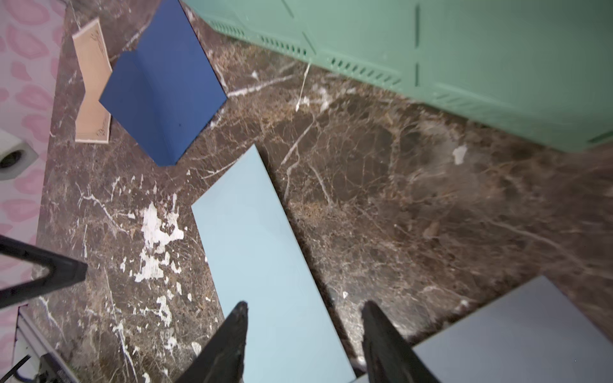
Operator: How far should I advance the hand so its fingertips are level with the light blue sheet at (x=294, y=351) in cm? No need to be exact. Write numbers in words.
Robot: four centimetres
Operator: Find the gripper displacement, left-right and up-down in the camera view, that aligns it with the mint-green perforated plastic file rack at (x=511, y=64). (in cm) No need to be exact. Write numbers in words.
Robot: right: eight centimetres / up: nine centimetres
Operator: Estimate the camera's range to the mint-green perforated plastic file rack. (in cm) No need to be exact. Write numbers in words.
Robot: eight centimetres
Operator: Would you say the end effector should go up or down, in its camera view, to point directly at the light blue sheet at (x=294, y=351)?
Robot: down
